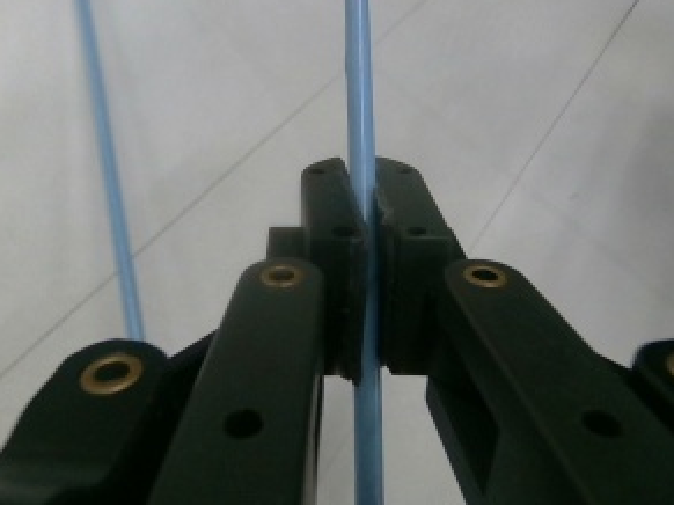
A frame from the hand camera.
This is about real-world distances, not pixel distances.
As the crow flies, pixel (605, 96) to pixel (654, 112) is 31 millimetres.
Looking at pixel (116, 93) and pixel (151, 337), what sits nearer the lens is pixel (151, 337).
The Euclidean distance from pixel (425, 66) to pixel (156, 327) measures 175 millimetres.
